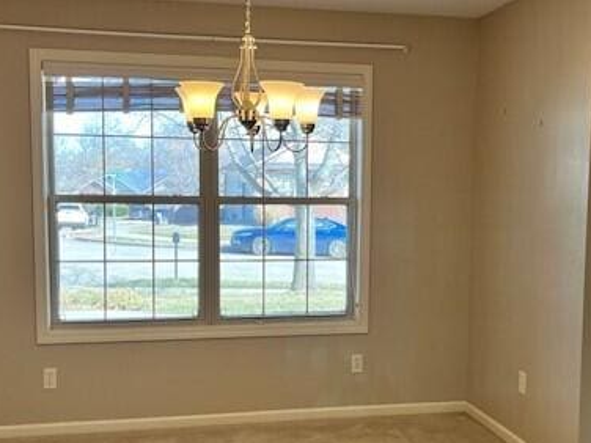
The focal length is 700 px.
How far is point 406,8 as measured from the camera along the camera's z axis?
4.14 m

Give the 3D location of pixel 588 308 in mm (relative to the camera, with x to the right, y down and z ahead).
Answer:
(1384, 412, 3262)

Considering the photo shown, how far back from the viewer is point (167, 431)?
4.08m

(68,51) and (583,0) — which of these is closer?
(583,0)

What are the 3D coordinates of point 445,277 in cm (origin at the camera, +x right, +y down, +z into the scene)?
(96, 36, 444)

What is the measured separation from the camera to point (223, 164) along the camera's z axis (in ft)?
13.7

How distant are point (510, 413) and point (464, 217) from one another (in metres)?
1.24

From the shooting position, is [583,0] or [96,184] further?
[96,184]

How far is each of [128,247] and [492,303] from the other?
2.19 meters

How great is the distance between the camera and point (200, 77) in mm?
4111

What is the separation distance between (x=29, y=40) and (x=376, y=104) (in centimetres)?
199

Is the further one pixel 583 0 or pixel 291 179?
pixel 291 179

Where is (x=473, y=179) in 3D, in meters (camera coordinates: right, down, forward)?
(1.13, -0.26, 4.42)

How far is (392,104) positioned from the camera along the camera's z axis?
4.30 m

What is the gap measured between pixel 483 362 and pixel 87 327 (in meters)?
2.39

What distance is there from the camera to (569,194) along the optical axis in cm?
339

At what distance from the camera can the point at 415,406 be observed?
443cm

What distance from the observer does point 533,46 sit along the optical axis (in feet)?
12.3

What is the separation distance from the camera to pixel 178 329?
4.13 m

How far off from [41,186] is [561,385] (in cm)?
296

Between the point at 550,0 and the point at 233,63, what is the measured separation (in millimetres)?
1758
